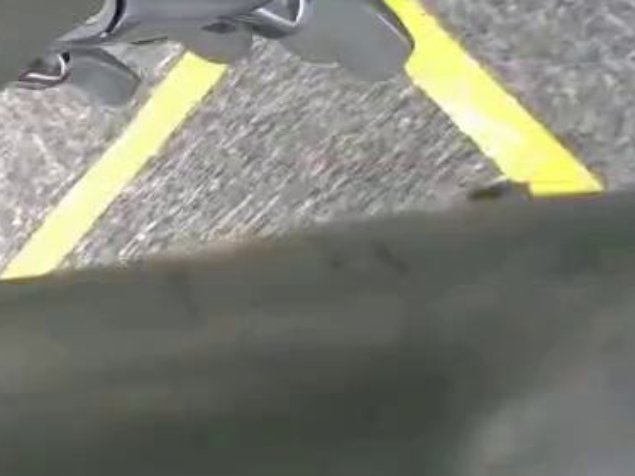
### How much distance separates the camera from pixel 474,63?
Around 61.8 cm

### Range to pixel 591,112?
Around 59.7 cm

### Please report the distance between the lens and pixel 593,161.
Around 59.8 cm

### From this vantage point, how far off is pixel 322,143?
Around 65.6 cm

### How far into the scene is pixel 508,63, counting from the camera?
Around 61.1 cm

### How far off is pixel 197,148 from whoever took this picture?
Around 68.8 cm

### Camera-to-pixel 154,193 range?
Around 70.1 cm

